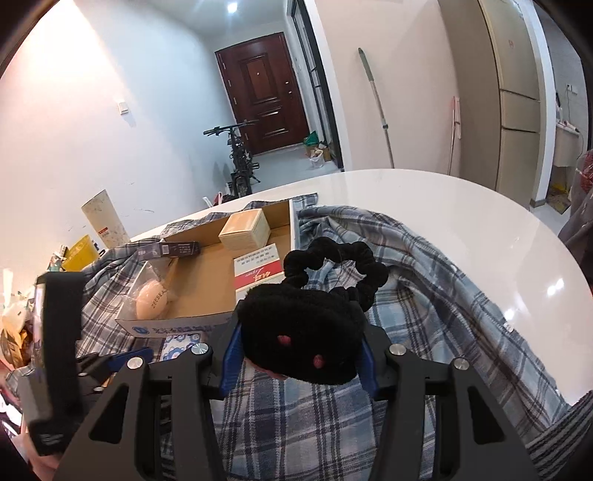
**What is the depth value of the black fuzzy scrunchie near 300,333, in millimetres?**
87 mm from the camera.

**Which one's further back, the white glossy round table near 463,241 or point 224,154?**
Point 224,154 is further away.

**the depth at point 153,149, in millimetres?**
Roughly 1197 mm.

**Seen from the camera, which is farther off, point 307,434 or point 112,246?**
Probably point 112,246.

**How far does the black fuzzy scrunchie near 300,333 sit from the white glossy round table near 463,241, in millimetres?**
roughly 274 mm

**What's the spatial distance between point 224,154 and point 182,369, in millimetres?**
2996 mm or so.

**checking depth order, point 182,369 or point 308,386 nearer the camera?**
Point 182,369 is nearer.

